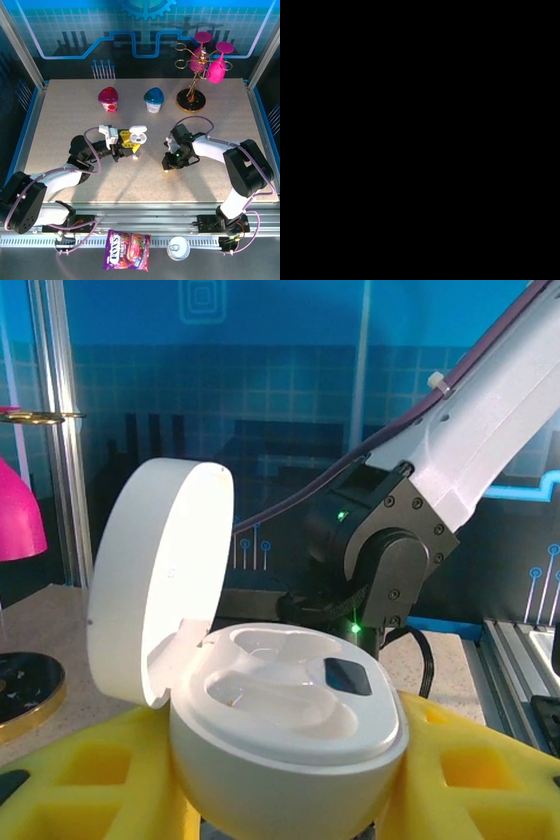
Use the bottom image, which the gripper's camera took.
Checking the point at (359, 664) against the point at (54, 720), the farther from the camera turns out to be the point at (54, 720).
Checking the point at (479, 527) against the open charging case near (281, 713), the farther from the camera turns out to be the point at (479, 527).
Checking the point at (82, 676) against the point at (135, 412), the farther from the camera turns out to be the point at (135, 412).
Checking the point at (189, 422) against the point at (481, 676), the farther from the camera turns out to be the point at (189, 422).
Taking depth into account, the open charging case near (281, 713) and the point at (135, 412) are 779 mm apart.
The point at (479, 527) and the point at (189, 422) are 487 mm apart.
